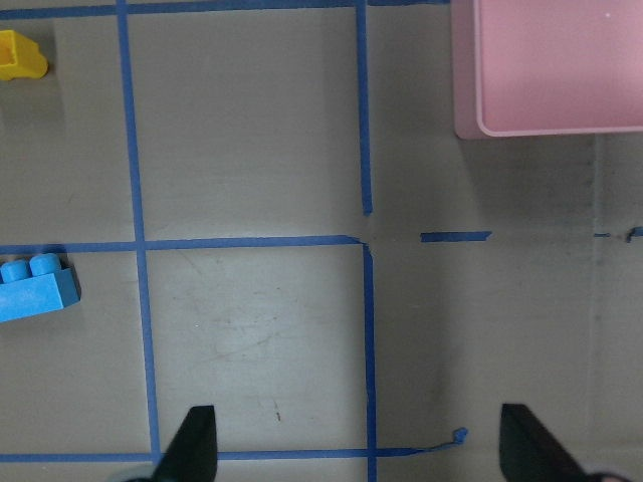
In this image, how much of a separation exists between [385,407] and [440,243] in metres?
0.189

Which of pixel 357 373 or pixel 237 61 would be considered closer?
pixel 237 61

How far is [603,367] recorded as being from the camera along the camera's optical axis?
1.661 ft

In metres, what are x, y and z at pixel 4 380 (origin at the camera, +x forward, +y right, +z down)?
(0.508, -0.350, 0.150)

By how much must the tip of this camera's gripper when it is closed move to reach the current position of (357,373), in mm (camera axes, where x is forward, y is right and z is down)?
(347, 24, 84)

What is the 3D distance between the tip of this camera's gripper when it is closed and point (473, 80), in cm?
34.2

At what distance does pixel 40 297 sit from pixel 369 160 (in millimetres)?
359

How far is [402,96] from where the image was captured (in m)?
0.476

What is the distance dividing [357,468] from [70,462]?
1.051 feet

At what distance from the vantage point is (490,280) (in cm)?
49.6

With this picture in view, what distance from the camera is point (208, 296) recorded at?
49.8 cm

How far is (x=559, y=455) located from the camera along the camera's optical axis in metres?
0.114

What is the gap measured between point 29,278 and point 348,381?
0.342 m

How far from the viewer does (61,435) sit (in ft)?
1.691

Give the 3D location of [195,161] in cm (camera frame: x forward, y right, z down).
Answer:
(48.3, -13.3, -8.5)

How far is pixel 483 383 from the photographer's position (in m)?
0.508

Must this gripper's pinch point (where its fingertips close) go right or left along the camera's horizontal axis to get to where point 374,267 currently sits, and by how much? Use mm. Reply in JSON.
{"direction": "right", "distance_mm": 41}

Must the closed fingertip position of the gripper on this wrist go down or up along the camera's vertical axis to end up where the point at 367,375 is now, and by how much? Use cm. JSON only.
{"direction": "down", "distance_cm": 8.7}

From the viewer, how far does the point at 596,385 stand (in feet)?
1.668

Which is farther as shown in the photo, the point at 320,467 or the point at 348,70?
the point at 320,467

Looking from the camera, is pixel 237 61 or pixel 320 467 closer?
pixel 237 61

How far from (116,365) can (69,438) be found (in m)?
0.102

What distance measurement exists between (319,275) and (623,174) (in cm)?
33.4

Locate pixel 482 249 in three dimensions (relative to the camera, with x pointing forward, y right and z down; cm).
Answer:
(49.2, 16.8, 0.7)

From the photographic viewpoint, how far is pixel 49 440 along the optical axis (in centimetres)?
51.6
